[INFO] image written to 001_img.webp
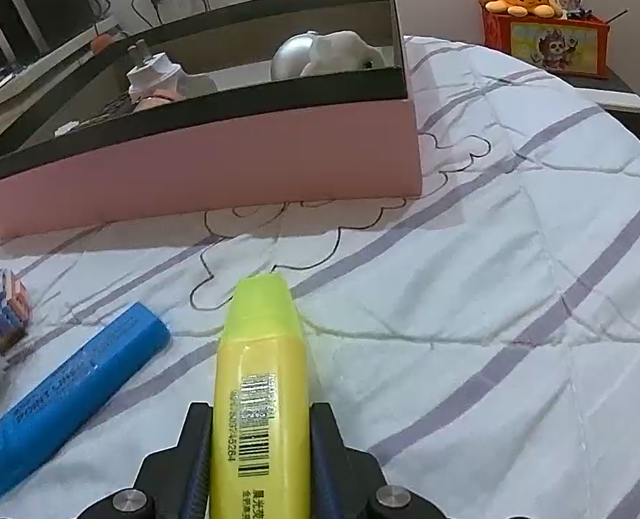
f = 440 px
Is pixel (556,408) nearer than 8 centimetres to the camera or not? No.
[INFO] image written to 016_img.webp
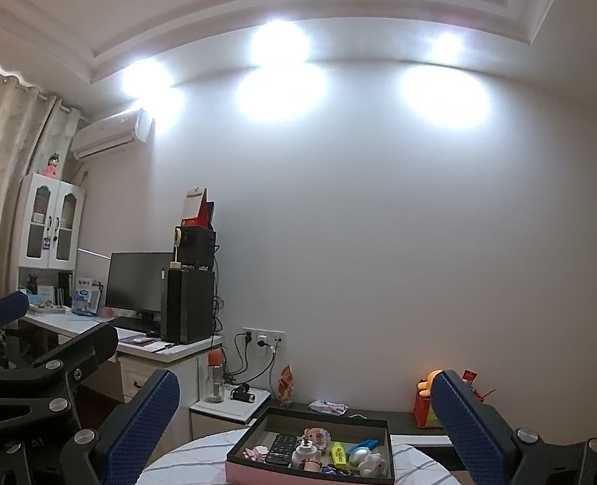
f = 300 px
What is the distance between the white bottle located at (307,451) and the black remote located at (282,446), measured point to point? 6.8 centimetres.
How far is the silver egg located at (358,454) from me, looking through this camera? 43.6 centimetres.
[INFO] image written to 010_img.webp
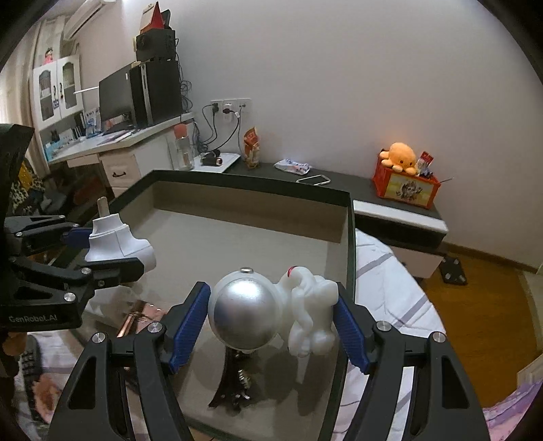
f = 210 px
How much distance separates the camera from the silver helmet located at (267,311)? 9.8 centimetres.
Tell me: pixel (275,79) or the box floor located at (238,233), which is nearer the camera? The box floor located at (238,233).
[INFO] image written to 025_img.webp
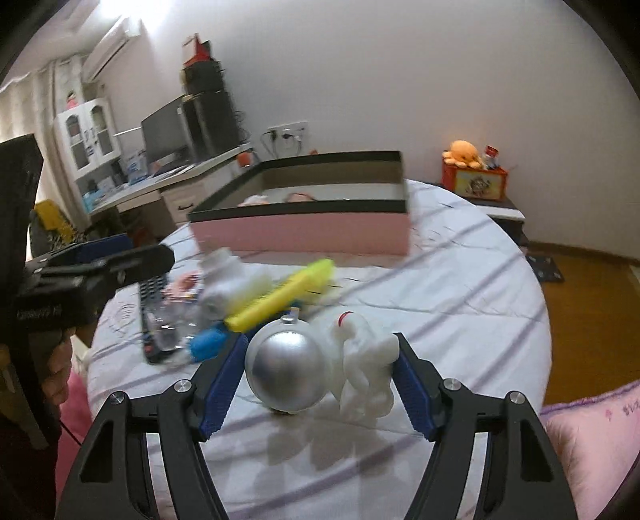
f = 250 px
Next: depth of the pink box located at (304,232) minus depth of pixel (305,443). 14.6 centimetres.
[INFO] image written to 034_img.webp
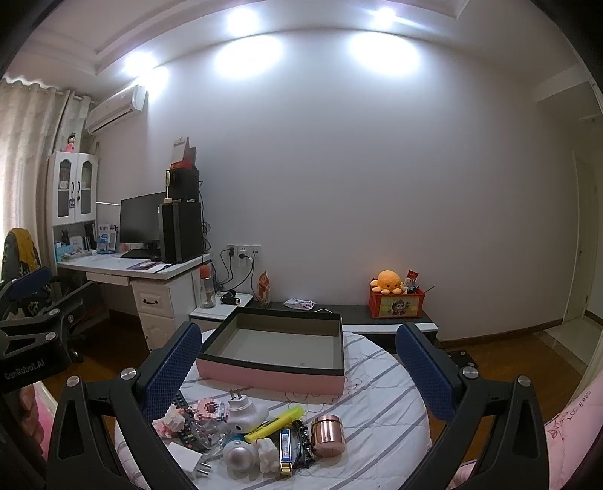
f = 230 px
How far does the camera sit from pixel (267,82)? 130.7 centimetres.
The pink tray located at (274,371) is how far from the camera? 36.7 centimetres.
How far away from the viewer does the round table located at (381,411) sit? 30.7 centimetres.
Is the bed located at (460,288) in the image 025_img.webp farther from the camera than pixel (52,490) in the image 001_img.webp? Yes.
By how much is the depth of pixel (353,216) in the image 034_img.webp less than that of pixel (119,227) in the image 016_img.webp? 50.2 centimetres.
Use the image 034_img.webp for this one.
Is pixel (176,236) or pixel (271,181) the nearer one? Pixel (176,236).
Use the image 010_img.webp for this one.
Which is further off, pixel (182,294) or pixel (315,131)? Pixel (315,131).
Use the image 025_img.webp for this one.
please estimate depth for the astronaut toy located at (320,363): 9.8 centimetres.
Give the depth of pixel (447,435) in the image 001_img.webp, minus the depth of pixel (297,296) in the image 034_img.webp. -146.5 centimetres.
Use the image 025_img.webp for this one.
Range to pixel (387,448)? 10.5 centimetres.
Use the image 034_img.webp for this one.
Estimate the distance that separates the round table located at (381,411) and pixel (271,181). 139.7 centimetres.
